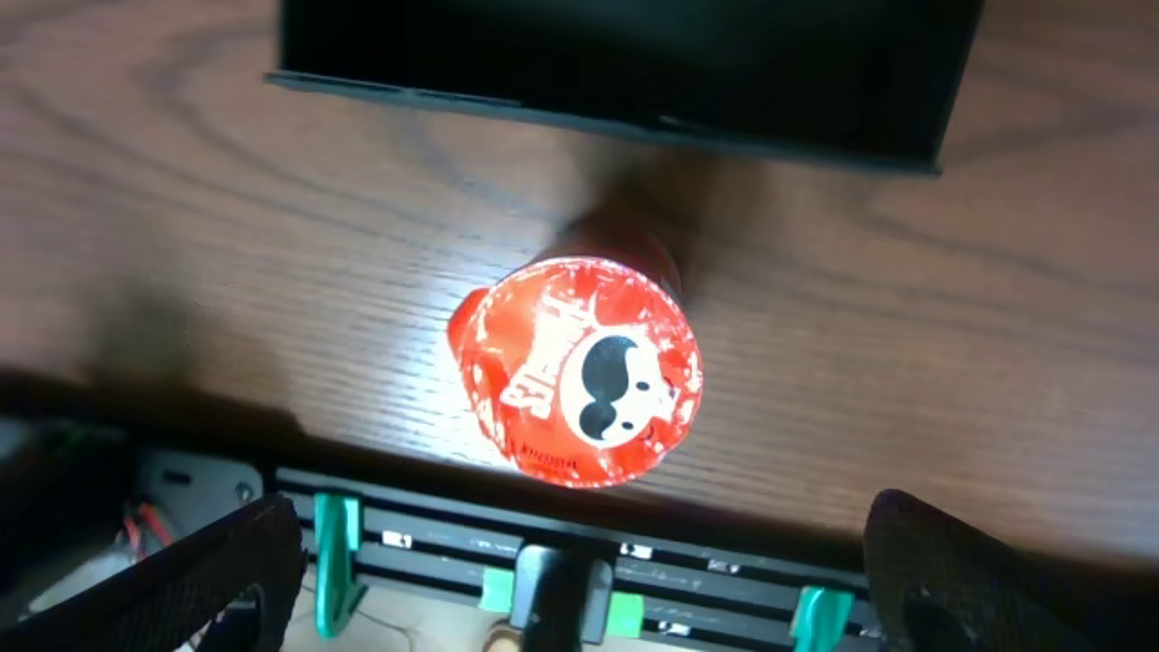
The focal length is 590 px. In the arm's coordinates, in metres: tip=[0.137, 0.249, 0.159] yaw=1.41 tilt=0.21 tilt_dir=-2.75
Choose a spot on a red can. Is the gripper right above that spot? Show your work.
Red can: at (573, 343)
Going straight down, the gripper lands at: (606, 377)
Error right in the image: about -0.010 m
Error up in the image: about 0.011 m
Image right, in the arm's axes = (cos(yaw), sin(yaw)) = (cos(1.41), sin(1.41)) = (0.160, 0.987)
Image up, in the arm's axes = (-sin(yaw), cos(yaw)) = (-0.987, 0.160)
Move = error right * image right + error up * image up = -0.010 * (0.160, 0.987) + 0.011 * (-0.987, 0.160) = (-0.012, -0.008) m
Target = tip + move = (0.137, 0.249) + (-0.012, -0.008) = (0.125, 0.241) m
Distance to move = sqrt((-0.012)^2 + (-0.008)^2) = 0.014 m
Lined up (within 0.02 m)? 0.014 < 0.02, so yes
